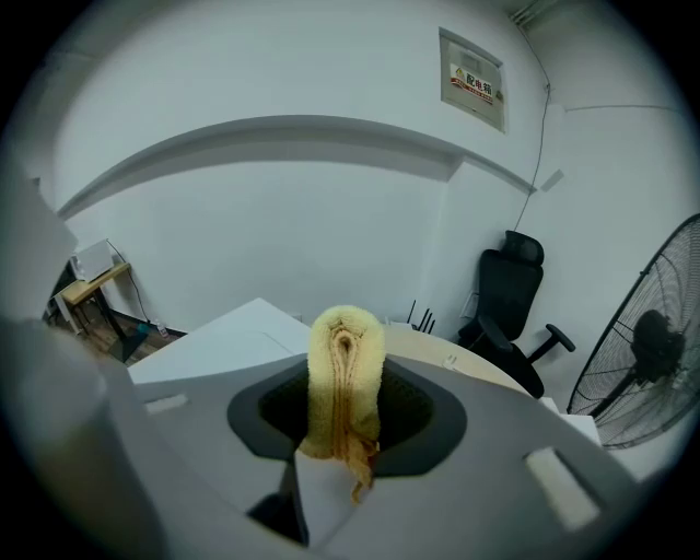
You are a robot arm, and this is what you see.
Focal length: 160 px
closer to viewer point x=470, y=278 vs the folded cloth seen at x=345, y=372: folded cloth seen at x=345, y=372
point x=299, y=174 distance from lens (cm): 73.0
point x=260, y=197 z distance from camera (cm): 75.6
point x=324, y=363 z-depth (cm): 7.7
point x=359, y=276 depth estimate (cm): 98.6
real distance point x=459, y=183 to the folded cloth seen at x=345, y=372 (cm): 100.7
larger camera distance point x=459, y=183 or point x=324, y=321: point x=459, y=183
